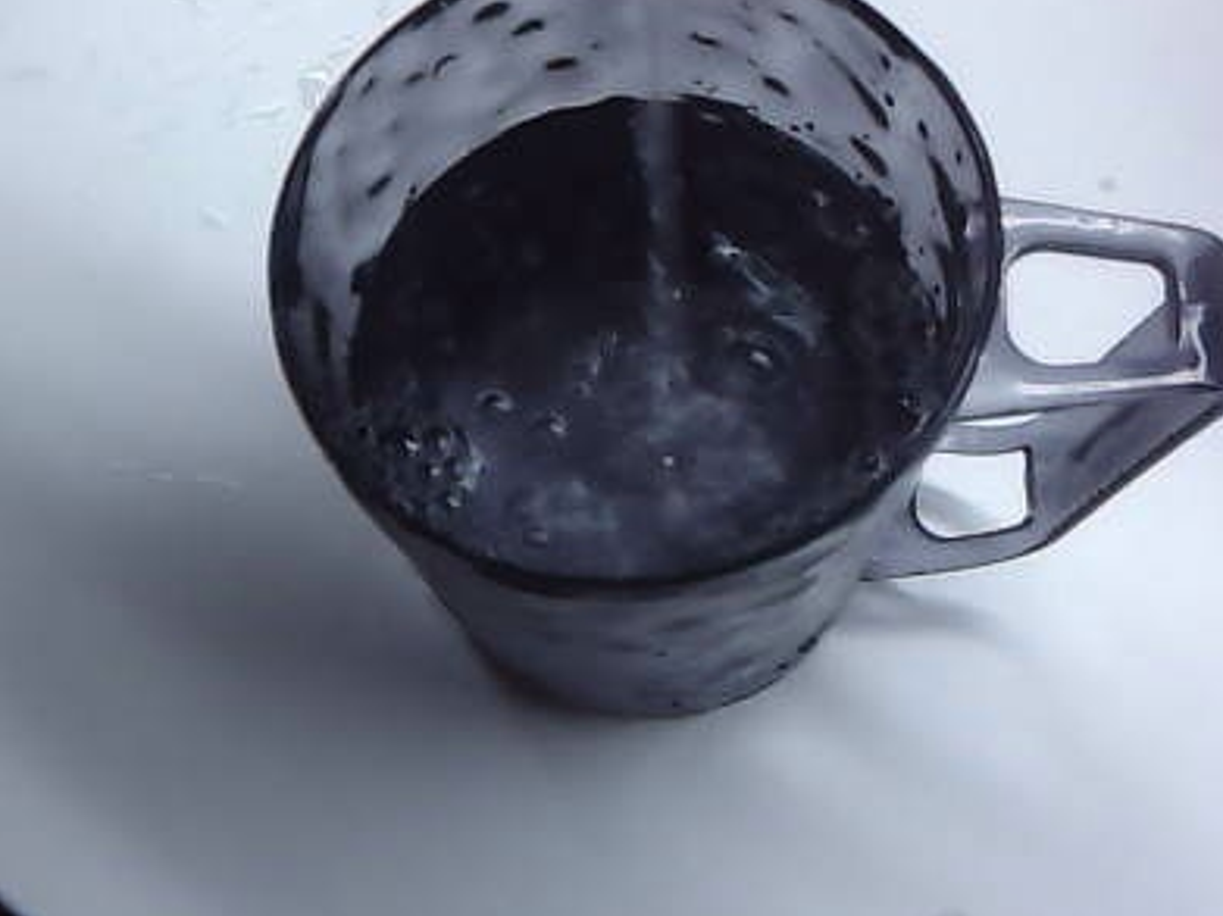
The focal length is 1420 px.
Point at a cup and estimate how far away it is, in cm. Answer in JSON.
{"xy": [720, 32], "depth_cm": 17.2}
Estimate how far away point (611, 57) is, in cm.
18.0
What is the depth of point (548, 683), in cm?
21.5
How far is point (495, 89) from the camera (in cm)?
18.0
